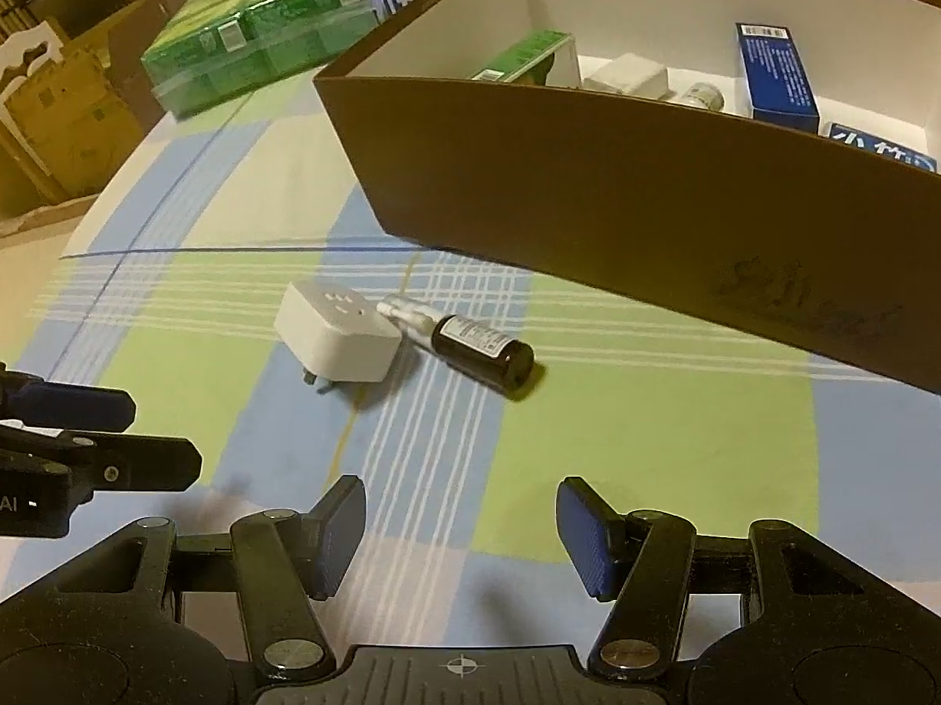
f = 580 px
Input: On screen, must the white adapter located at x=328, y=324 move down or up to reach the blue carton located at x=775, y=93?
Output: up
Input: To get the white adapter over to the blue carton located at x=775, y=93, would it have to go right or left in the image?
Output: right
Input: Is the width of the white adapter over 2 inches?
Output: yes
